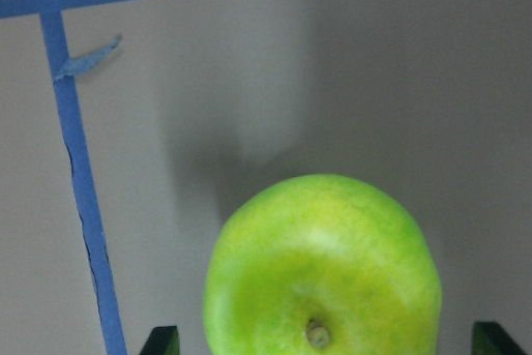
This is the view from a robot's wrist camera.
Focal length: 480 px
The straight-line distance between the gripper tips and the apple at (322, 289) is 20 mm.
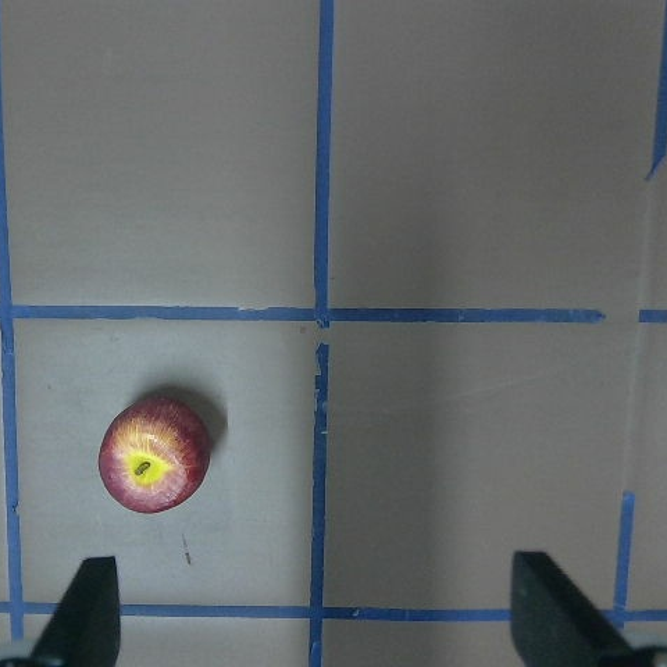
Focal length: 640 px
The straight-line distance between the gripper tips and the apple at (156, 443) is 294 mm.
